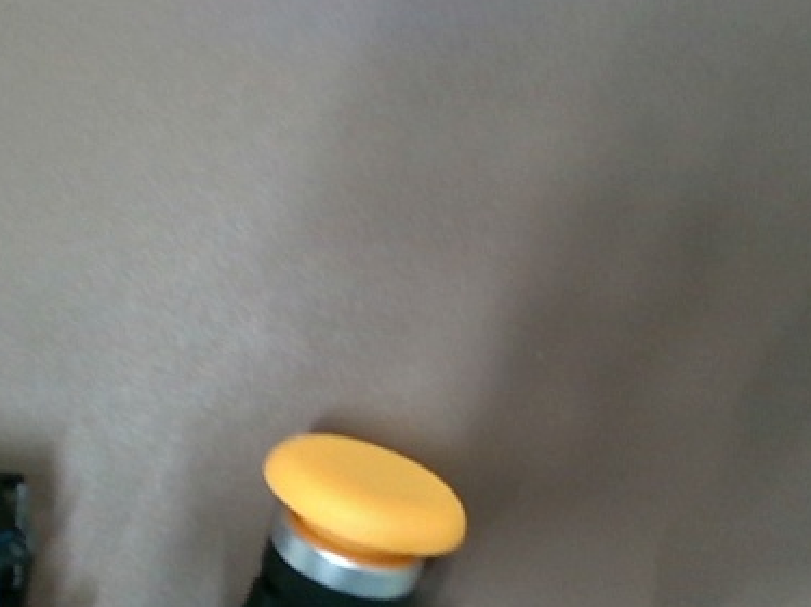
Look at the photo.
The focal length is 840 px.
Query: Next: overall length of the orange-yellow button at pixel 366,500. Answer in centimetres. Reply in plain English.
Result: around 3.7 cm
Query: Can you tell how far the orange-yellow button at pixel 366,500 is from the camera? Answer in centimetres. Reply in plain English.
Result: 14.4 cm or so.
